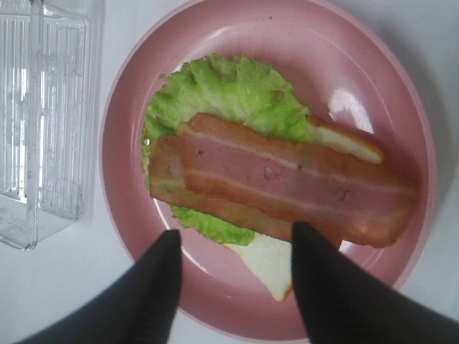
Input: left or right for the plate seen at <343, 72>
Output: right
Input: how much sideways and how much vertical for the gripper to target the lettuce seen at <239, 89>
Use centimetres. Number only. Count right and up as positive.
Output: 0.8, 3.6
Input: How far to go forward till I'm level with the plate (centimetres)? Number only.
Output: 9.9
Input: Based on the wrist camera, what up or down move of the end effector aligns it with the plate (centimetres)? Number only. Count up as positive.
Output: 4.6
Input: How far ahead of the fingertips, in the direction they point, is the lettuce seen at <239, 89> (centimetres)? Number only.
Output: 10.6
